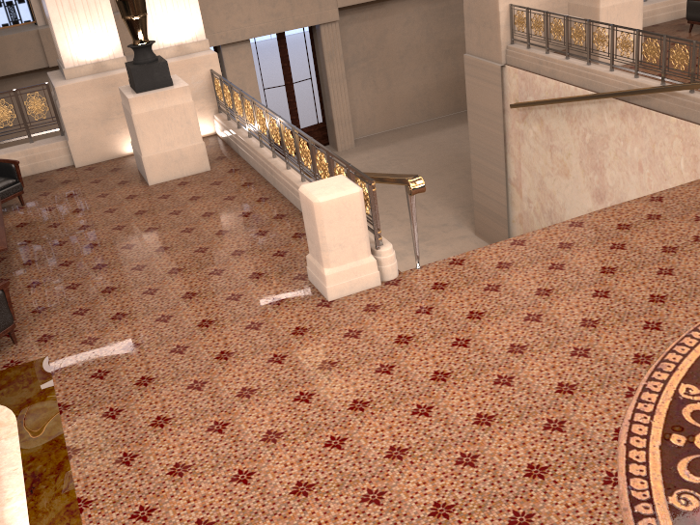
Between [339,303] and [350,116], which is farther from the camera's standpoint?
[350,116]

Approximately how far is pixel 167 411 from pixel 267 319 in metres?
1.19

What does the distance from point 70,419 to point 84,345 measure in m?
0.96

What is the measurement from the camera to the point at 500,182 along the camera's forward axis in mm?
12941

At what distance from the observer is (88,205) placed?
9.11 m

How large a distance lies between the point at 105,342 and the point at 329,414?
2.10 metres

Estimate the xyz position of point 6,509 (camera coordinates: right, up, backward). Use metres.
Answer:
(-1.93, -1.39, -4.73)

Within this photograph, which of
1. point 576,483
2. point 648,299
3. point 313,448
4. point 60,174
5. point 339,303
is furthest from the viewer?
point 60,174

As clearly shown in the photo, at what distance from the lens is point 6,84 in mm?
16537

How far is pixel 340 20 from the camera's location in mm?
18624

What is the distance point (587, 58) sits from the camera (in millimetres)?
10509

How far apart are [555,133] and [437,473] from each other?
25.4 feet

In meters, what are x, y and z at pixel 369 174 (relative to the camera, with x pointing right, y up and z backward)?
(0.16, 0.74, -7.24)

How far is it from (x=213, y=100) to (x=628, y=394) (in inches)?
284

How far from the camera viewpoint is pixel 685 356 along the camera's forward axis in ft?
17.1

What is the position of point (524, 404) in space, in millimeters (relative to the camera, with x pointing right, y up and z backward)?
(1034, -842, -4969)

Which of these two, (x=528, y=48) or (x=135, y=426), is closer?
(x=135, y=426)

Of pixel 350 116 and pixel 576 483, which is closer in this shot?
pixel 576 483

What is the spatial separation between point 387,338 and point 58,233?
4.18 metres

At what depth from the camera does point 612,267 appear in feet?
20.8

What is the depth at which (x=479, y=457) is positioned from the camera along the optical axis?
459 cm

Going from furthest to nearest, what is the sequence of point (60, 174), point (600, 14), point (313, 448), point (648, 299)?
point (600, 14), point (60, 174), point (648, 299), point (313, 448)

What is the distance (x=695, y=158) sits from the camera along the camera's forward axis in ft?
29.6
